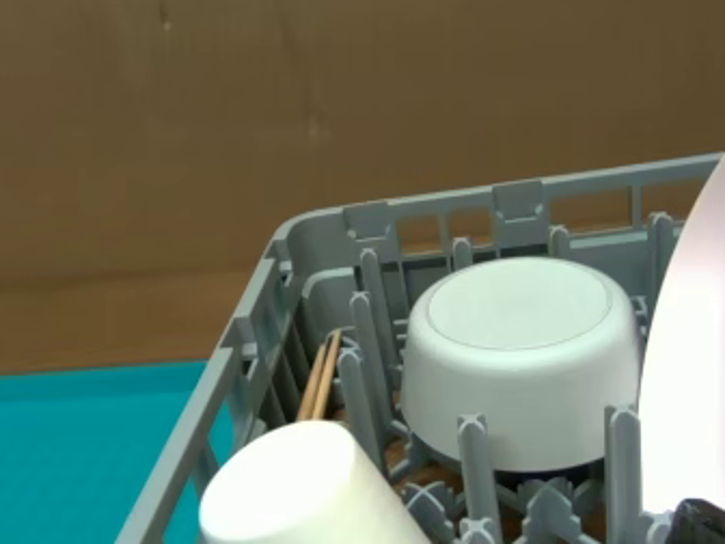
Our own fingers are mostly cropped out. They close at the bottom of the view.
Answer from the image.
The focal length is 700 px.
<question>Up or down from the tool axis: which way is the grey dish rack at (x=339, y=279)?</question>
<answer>Down</answer>
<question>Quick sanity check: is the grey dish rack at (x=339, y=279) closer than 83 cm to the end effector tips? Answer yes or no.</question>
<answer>Yes</answer>
